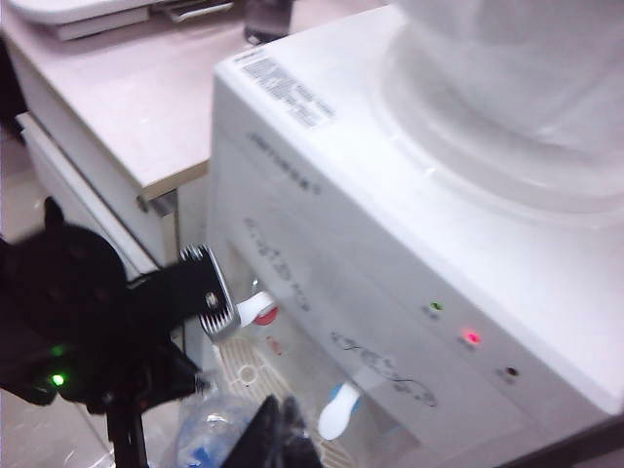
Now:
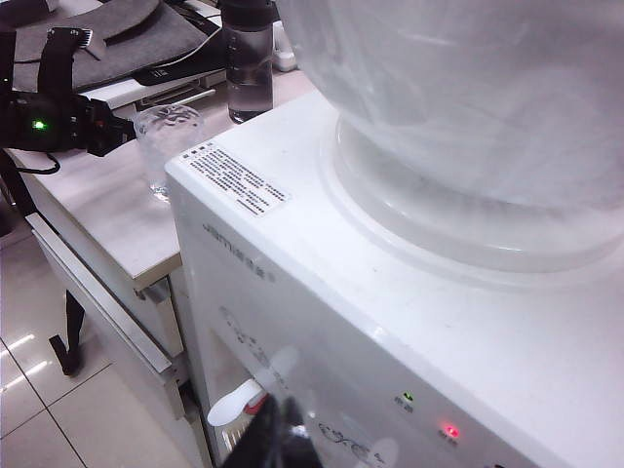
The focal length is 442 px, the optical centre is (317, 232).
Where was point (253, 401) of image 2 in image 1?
[263, 311]
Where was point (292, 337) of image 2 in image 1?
[323, 249]
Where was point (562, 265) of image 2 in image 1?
[585, 208]
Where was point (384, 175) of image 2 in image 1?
[434, 105]
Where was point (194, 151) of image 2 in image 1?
[245, 56]
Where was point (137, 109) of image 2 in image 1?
[149, 13]
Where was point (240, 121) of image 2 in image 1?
[255, 42]
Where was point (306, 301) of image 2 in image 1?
[350, 214]
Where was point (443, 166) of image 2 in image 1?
[510, 95]
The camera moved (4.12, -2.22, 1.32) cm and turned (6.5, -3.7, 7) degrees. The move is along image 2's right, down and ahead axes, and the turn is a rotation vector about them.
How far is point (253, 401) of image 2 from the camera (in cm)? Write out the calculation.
Same point in image 1: (263, 311)
Lens distortion: small
Corrected for the turn = (263, 311) rotated by (-6.5, 3.7, -7) degrees = (304, 368)
Disparity in x = 304 − 253 = 51 px
Pixels from centre = 304 − 317 = -13 px
Depth = (focal length × move right − pixels from centre × move ahead) ÷ disparity = (442 × 4.12 − (-13) × 1.32) ÷ 51 = (1821.04 − (-17.16)) ÷ 51 = 1838.2 ÷ 51 = 36.0 cm
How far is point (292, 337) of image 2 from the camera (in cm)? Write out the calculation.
Same point in image 1: (323, 249)
Lens distortion: small
Corrected for the turn = (323, 249) rotated by (-6.5, 3.7, -7) degrees = (357, 297)
Disparity in x = 357 − 292 = 65 px
Pixels from centre = 357 − 317 = 40 px
Depth = (focal length × move right − pixels from centre × move ahead) ÷ disparity = (442 × 4.12 − 40 × 1.32) ÷ 65 = (1821.04 − 52.8) ÷ 65 = 1768.24 ÷ 65 = 27.2 cm
